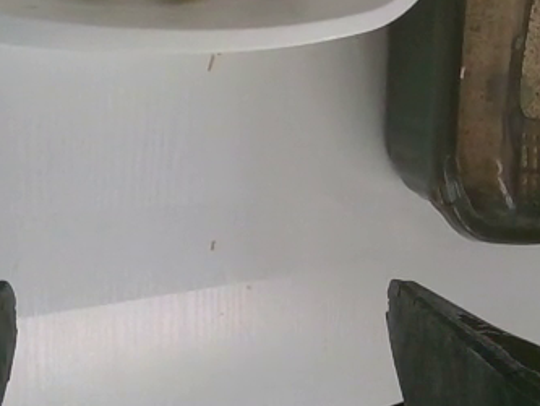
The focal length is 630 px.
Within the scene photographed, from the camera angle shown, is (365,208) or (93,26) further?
(365,208)

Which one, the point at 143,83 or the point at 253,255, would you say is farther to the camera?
the point at 253,255

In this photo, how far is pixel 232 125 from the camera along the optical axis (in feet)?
1.09

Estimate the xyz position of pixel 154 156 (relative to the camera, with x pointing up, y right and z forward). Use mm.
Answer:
(23, -57, 309)

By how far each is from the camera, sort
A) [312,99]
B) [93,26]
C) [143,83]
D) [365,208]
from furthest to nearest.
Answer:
[365,208]
[312,99]
[143,83]
[93,26]

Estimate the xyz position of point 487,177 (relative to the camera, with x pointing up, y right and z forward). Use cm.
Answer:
(1.3, 11.1, 33.8)

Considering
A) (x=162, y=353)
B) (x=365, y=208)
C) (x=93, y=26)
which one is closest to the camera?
(x=93, y=26)

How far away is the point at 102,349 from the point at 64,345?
0.02m

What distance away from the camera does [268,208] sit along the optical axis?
0.35m

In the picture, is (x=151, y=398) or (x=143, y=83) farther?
(x=151, y=398)

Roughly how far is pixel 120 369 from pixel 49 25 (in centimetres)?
19.1

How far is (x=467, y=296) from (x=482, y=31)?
0.22 metres

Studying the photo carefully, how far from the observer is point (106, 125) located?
291 millimetres

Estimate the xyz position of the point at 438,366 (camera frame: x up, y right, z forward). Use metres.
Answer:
(-0.030, 0.031, 0.120)

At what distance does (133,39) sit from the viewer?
211mm

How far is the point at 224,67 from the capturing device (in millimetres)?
322

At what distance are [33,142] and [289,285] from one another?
0.564ft

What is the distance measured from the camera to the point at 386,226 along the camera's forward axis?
41.2cm

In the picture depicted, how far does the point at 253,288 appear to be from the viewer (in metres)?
0.36

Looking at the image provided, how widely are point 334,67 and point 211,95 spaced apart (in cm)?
8.1

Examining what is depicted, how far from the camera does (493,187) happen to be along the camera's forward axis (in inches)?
13.37

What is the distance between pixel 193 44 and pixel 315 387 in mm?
256

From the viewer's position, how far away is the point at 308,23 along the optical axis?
250mm
